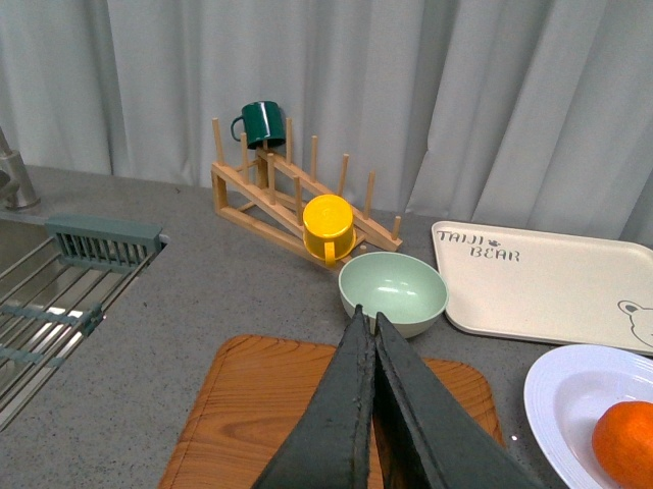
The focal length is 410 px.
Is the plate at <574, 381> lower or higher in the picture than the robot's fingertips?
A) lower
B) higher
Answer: A) lower
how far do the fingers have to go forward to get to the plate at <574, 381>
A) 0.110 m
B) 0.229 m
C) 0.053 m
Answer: B) 0.229 m
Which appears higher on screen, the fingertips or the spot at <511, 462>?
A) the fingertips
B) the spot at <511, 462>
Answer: A) the fingertips
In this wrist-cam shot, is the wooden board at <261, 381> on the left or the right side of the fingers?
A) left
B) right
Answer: A) left
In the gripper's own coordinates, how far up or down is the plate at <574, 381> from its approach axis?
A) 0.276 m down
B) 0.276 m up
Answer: A) 0.276 m down
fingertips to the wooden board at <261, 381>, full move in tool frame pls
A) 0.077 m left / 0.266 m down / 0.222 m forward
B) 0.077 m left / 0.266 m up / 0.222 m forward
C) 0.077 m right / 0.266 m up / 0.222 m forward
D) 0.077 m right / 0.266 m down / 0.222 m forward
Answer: A) 0.077 m left / 0.266 m down / 0.222 m forward
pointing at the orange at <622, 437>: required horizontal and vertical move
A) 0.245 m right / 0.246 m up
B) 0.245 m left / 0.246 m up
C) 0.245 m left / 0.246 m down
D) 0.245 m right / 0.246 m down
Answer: D) 0.245 m right / 0.246 m down
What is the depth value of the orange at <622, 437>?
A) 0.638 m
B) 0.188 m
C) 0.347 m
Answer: C) 0.347 m
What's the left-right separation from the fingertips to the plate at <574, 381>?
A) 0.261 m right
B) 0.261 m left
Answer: A) 0.261 m right
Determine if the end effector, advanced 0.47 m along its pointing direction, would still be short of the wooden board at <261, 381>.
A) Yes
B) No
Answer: B) No
